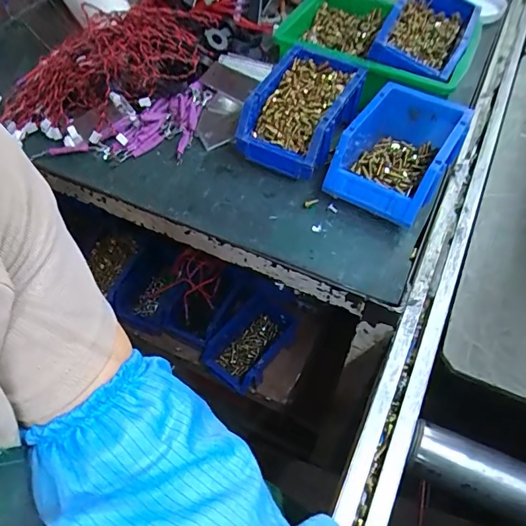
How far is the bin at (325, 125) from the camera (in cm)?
57.1
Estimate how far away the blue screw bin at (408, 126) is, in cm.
54.2
